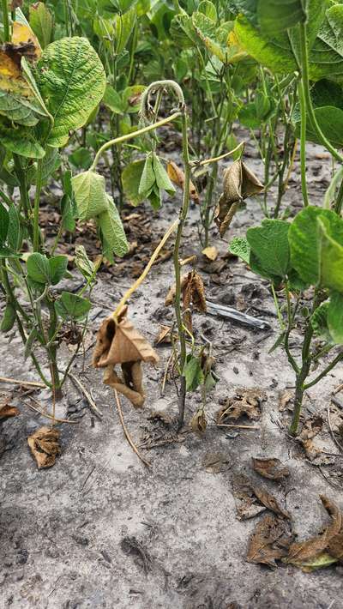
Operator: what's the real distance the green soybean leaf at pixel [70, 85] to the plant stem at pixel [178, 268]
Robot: 16.1 cm
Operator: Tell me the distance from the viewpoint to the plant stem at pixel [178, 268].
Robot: 61.0 cm
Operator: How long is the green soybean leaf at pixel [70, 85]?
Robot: 8.1 cm
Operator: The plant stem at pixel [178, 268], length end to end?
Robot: 24.2 cm
